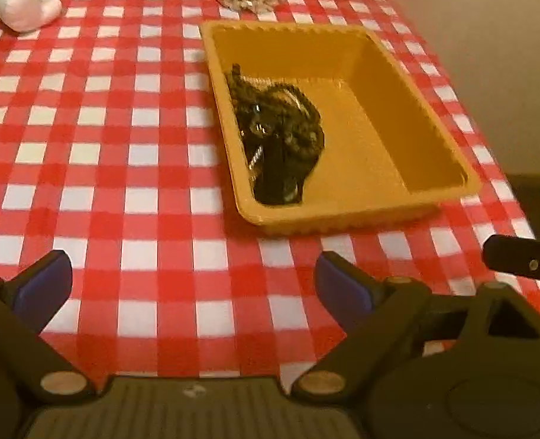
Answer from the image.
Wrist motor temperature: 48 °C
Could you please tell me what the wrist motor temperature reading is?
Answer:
The wrist motor temperature reading is 48 °C.
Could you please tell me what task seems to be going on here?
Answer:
The gripper seems to be moving items into or out of a container on a table.
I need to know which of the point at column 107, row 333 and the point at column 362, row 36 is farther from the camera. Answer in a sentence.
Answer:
Between the point at column 107, row 333 and the point at column 362, row 36, the greater distance from the camera belongs to the point at column 362, row 36.
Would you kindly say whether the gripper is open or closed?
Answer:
It is open.
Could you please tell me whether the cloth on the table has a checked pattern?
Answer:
Yes, the cloth has a checked pattern.
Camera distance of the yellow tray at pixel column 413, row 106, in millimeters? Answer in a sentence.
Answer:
The distance between the camera and the yellow tray at pixel column 413, row 106 comes out to 422 mm.
